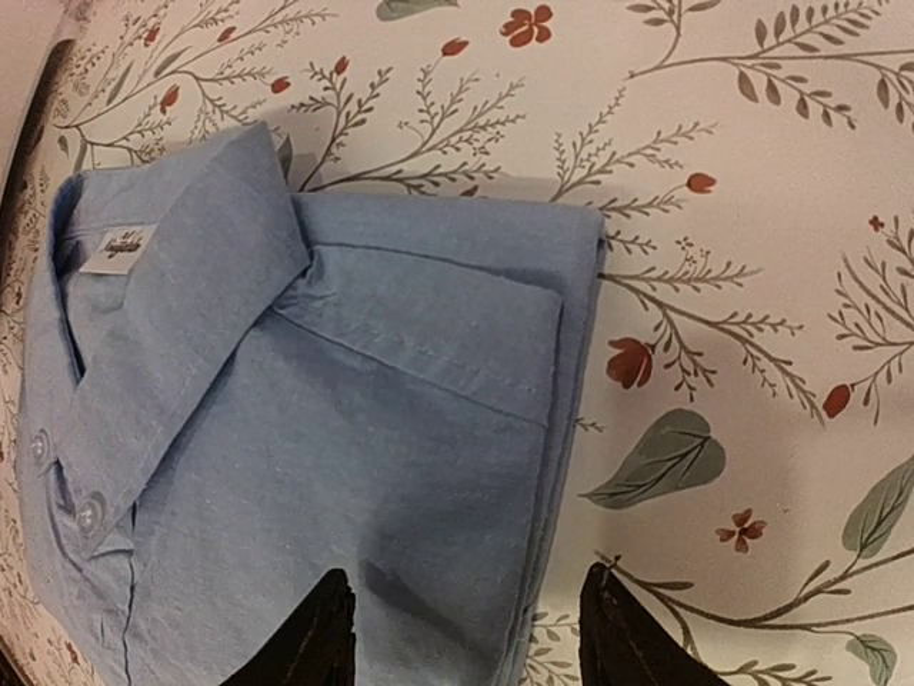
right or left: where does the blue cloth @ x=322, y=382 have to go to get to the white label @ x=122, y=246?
left
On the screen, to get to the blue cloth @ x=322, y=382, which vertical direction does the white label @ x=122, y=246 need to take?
down
